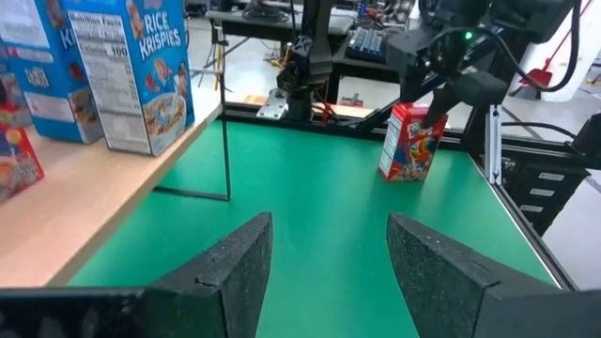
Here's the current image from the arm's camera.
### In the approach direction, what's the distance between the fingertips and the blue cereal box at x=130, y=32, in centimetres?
11.2

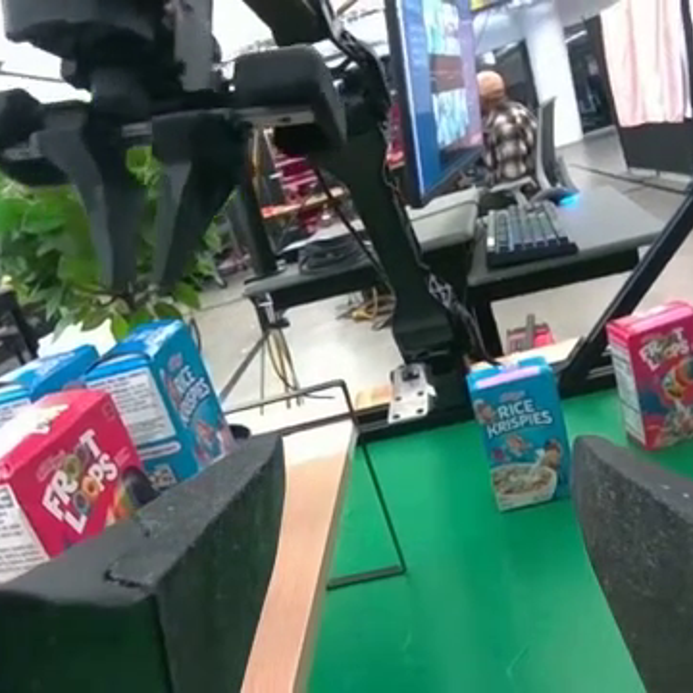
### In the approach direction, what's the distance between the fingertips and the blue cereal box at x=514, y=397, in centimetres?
38.5

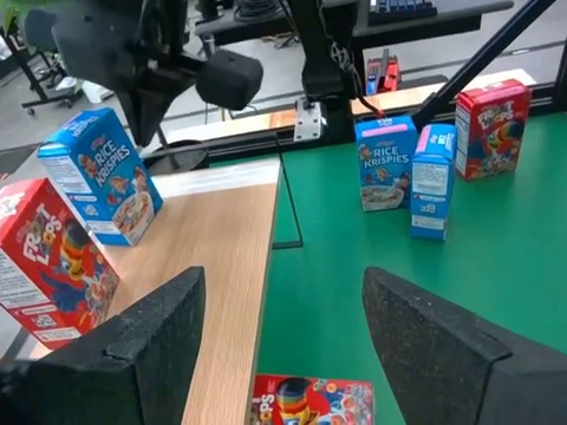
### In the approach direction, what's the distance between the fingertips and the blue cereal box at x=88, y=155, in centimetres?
23.9

